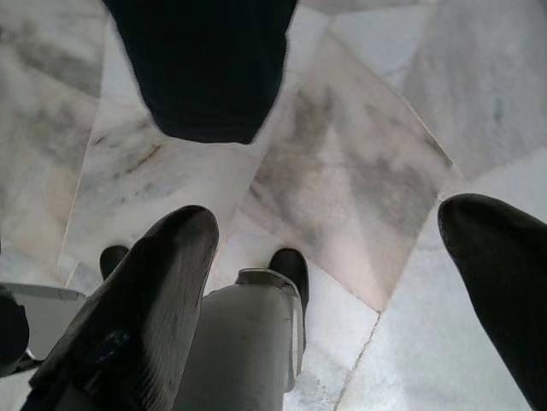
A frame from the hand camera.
Please tell me the depth of the spot at (442, 180) as seen from the camera.
Answer: Seen from the camera, the spot at (442, 180) lies at a depth of 61.2 cm.
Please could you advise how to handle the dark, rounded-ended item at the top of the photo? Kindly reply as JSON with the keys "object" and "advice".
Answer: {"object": "dark item with a rounded end", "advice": "Approach slowly and touch it gently, as it isn't clear what it is or whether it is free to move."}
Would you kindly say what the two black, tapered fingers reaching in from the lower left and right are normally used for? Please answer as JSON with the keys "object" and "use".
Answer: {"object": "black tapered fingers", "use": "gripping and holding objects"}
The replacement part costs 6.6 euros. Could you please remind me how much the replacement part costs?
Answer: 6.6 euros
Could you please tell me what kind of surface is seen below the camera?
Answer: A marble-look tiled floor
Could you tell me how far apart the spot at (326, 283) and the marble floor at (342, 154) really are?
Answer: The marble floor at (342, 154) lies at a distance from the spot at (326, 283) of about 23.4 cm.
